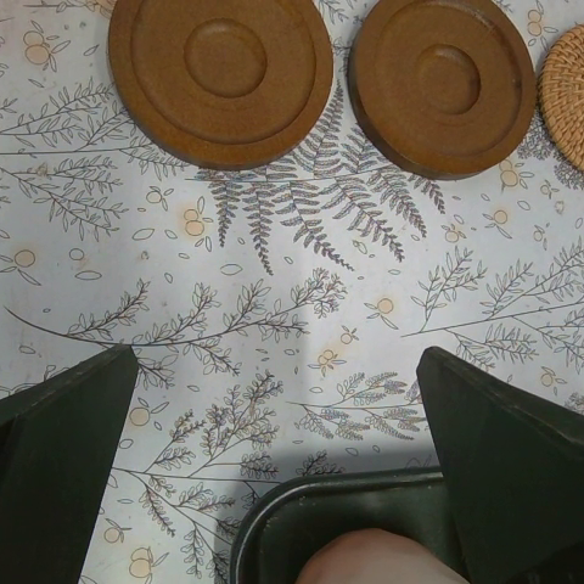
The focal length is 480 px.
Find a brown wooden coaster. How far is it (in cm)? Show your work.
Position in the image: (226, 79)
Edges: (116, 84), (331, 84)
Apparent size = 331 − 116 = 215 px
Real size ≈ 10.4 cm
Depth = focal length × real size ÷ apparent size = 480 × 10.4 ÷ 215 = 23.2 cm
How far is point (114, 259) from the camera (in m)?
0.222
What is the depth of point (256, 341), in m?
0.234
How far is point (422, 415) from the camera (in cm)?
25.1
